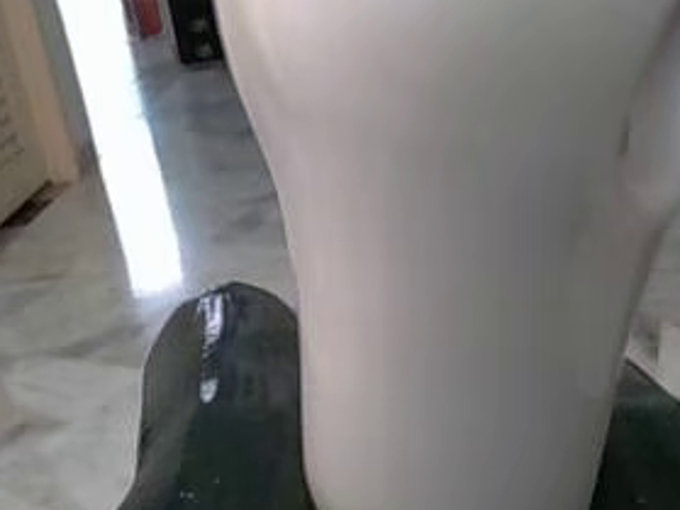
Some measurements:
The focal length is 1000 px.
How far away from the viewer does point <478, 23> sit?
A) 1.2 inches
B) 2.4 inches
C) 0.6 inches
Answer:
B) 2.4 inches
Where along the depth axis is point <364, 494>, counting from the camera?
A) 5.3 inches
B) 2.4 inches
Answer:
B) 2.4 inches
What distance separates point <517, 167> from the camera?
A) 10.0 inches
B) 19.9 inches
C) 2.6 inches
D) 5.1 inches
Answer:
C) 2.6 inches
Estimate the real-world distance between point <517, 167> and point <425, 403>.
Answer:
0.7 inches.
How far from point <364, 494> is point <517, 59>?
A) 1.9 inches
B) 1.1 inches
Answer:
B) 1.1 inches
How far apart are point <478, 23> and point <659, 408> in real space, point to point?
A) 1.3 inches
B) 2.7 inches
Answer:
A) 1.3 inches
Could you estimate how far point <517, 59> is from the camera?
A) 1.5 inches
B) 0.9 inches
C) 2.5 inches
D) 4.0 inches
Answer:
C) 2.5 inches
